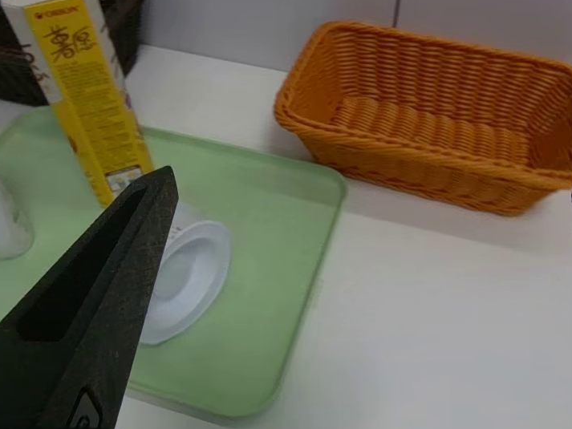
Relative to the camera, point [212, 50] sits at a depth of 0.687 metres.
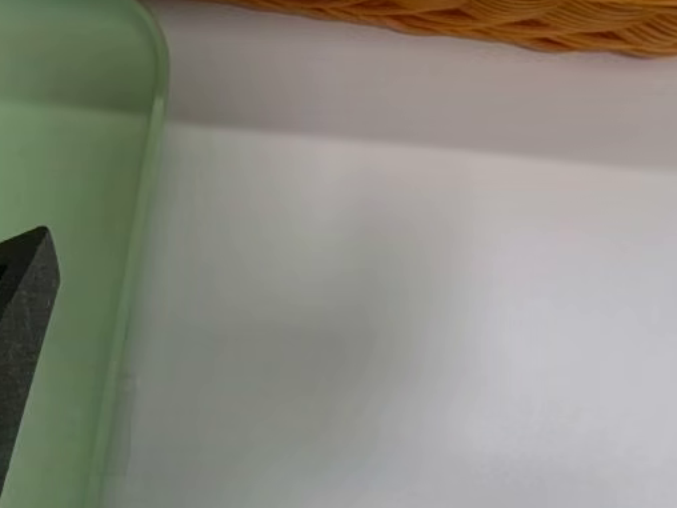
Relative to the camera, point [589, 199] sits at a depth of 0.288 metres.
